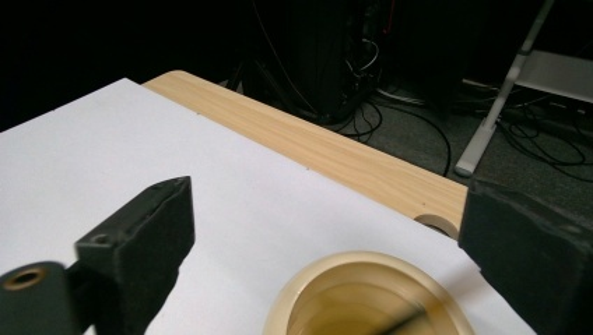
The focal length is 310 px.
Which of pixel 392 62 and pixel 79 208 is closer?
pixel 79 208

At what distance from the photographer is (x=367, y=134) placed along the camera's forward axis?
1.538 meters

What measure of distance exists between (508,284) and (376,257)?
0.093m

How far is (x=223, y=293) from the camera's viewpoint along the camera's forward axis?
9.94 inches

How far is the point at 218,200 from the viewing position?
1.068ft

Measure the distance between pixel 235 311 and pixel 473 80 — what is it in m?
1.883

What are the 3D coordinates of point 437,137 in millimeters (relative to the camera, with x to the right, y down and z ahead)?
(695, -148, 1496)

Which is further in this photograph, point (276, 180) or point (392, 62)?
point (392, 62)

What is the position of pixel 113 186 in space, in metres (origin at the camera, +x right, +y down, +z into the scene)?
(-0.209, 0.022, 0.347)

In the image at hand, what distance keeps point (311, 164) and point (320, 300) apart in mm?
232

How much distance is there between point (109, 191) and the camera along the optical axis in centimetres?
34.2

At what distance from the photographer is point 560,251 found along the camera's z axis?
0.062m

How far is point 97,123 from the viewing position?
0.441 metres

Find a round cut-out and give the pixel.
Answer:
(437, 225)

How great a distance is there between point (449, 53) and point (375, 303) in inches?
56.36

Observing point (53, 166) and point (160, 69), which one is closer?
point (53, 166)

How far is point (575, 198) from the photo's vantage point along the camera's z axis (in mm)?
1175

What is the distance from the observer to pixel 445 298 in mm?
150
